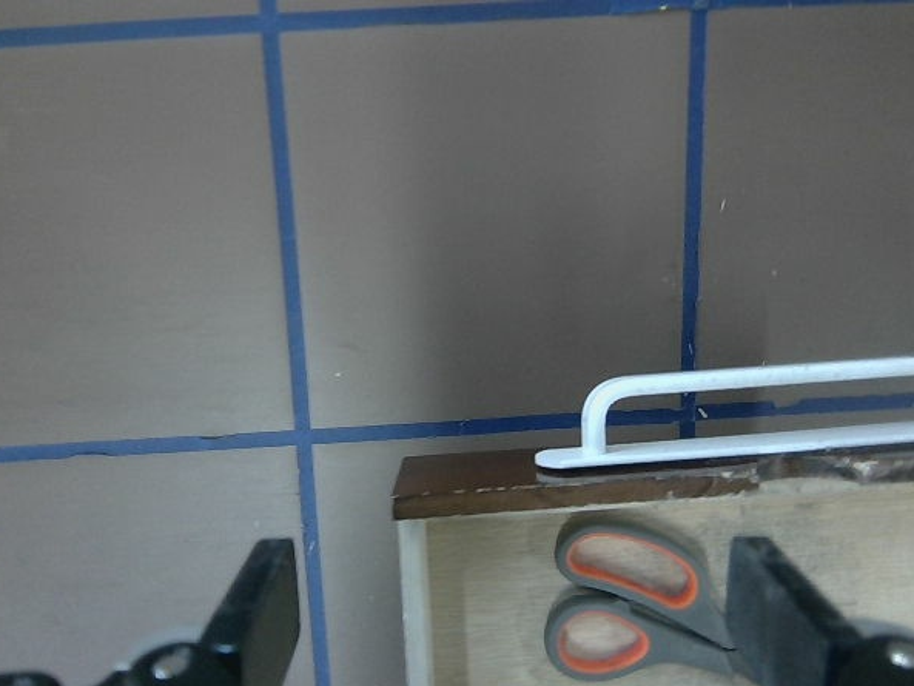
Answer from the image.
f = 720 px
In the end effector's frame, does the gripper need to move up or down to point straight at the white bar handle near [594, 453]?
down
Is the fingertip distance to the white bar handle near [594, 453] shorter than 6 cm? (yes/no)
no
